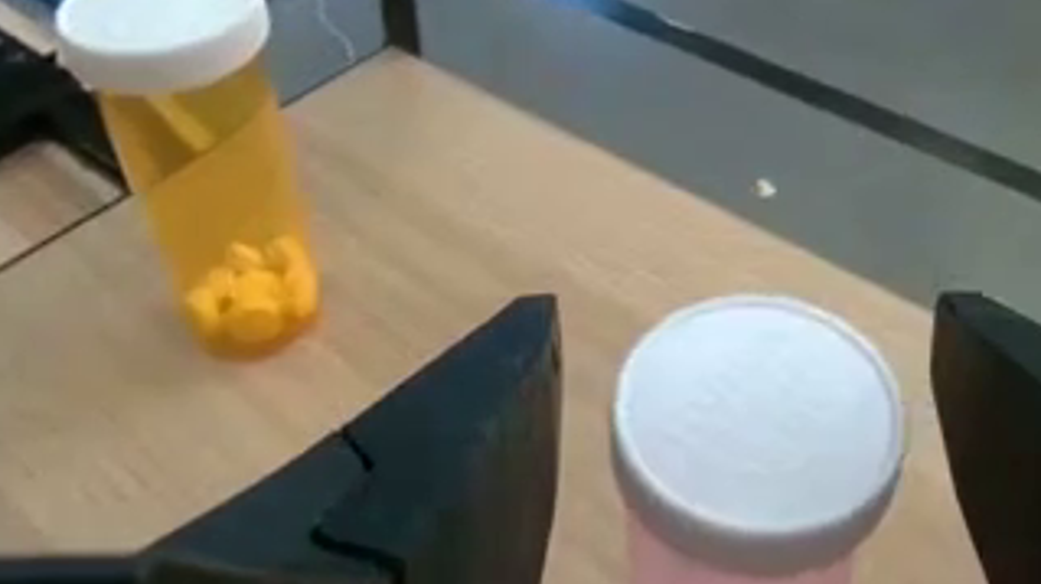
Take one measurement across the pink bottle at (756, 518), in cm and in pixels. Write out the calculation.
Actual span ≈ 2.1 cm
Edge pixels: (631, 518), (879, 518)
Span in pixels = 879 - 631 = 248 px
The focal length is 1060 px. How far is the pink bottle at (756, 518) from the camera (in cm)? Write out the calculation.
Distance from the camera = focal length · actual span / span in pixels = 1060 · 2.1 / 248 = 9.0 cm
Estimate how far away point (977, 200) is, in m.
1.691
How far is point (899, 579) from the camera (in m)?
0.146
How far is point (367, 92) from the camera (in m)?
0.229
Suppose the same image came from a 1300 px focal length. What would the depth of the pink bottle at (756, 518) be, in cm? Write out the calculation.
Distance from the camera = focal length · actual span / span in pixels = 1300 · 2.1 / 248 = 11.0 cm
